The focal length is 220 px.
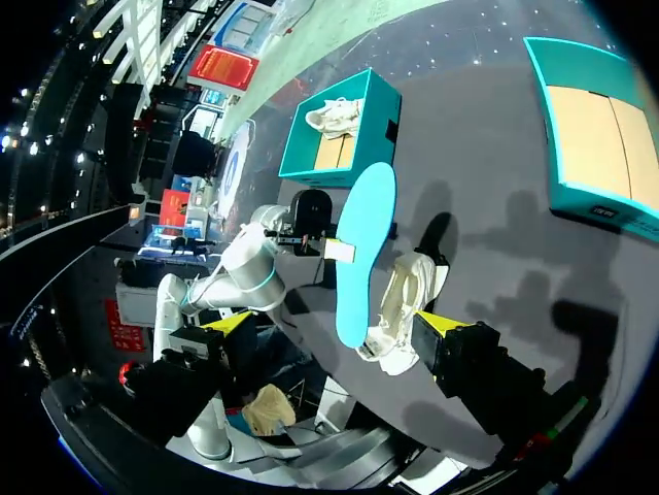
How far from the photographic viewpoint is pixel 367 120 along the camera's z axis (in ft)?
1.49

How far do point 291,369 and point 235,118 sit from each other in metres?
6.98

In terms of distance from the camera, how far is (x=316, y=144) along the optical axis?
79.7 cm

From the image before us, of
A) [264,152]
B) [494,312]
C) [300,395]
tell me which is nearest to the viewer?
[494,312]

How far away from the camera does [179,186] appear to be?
18.093ft

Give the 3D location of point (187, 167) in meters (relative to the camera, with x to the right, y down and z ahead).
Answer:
(-4.440, -2.115, 5.320)

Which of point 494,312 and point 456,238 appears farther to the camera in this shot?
point 456,238

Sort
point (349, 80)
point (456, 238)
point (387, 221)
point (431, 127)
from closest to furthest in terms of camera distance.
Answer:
point (387, 221), point (456, 238), point (431, 127), point (349, 80)

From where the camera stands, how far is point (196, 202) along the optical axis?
6013 millimetres

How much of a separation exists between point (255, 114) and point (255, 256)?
513.3cm

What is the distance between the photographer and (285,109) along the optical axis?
3136 millimetres

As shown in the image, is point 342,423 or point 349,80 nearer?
point 349,80

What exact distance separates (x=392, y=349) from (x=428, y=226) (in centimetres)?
26.9

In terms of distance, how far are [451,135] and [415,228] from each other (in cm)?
23.9

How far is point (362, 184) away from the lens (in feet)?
0.92

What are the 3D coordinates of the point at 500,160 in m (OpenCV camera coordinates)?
(0.336, -0.154, 0.324)

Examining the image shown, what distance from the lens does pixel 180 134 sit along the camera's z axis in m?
5.04

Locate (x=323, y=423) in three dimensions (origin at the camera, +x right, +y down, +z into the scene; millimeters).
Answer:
(-58, 1069, 915)

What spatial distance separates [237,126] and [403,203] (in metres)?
6.58

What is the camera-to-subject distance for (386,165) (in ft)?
0.84

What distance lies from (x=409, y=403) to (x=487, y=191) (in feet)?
1.72

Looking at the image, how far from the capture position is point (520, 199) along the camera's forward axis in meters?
0.29
